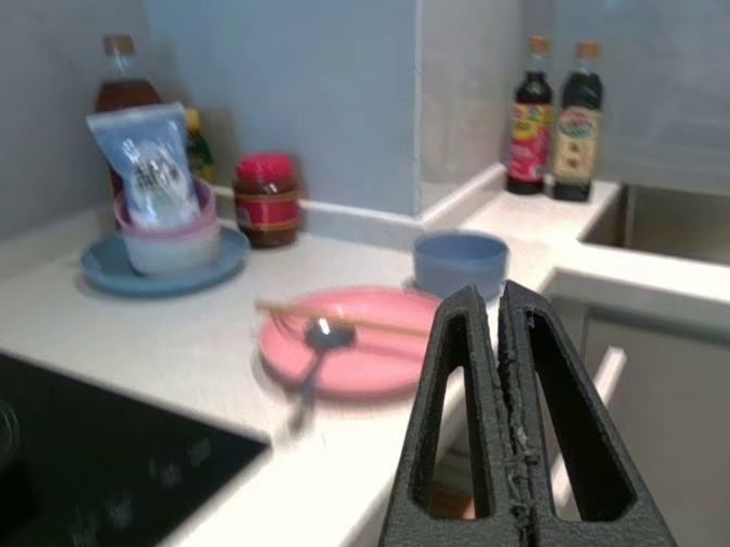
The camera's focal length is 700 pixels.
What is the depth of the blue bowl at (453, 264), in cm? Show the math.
True span ≈ 10.3 cm
Endpoints: (414, 263), (506, 267)
Span in pixels = √((506 − 414)² + (267 − 263)²) = 92 px
Distance from the camera = focal length × true span / span in pixels = 700 × 10.3 / 92 = 78.4 cm
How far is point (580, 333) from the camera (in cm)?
93.9
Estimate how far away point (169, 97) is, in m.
0.97
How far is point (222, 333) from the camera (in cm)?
71.7
